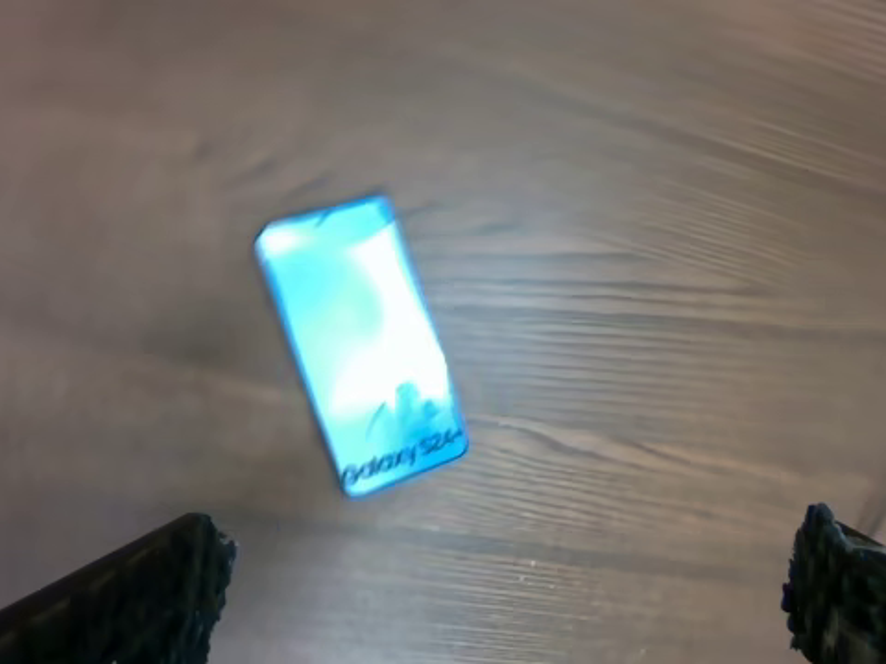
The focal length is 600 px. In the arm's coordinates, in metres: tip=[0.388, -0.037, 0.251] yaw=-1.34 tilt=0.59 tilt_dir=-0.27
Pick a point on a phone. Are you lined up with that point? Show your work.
Phone: pixel (335, 260)
Where the gripper would land: (374, 414)
Error right in the picture ≈ -0.023 m
Error up in the picture ≈ 0.086 m
Picture right, in the arm's axes = (cos(yaw), sin(yaw)) = (cos(-1.34), sin(-1.34)) = (0.229, -0.973)
Picture up, in the arm's axes = (-sin(yaw), cos(yaw)) = (0.973, 0.229)
Move = error right × picture right + error up × picture up = -0.023 × (0.229, -0.973) + 0.086 × (0.973, 0.229) = (0.078, 0.042) m
New position = tip + move = (0.388, -0.037) + (0.078, 0.042) = (0.466, 0.005) m
Distance to move = √(0.078² + 0.042²) = 0.089 m
Lined up (within 0.02 m)? 0.089 ≥ 0.02, so no
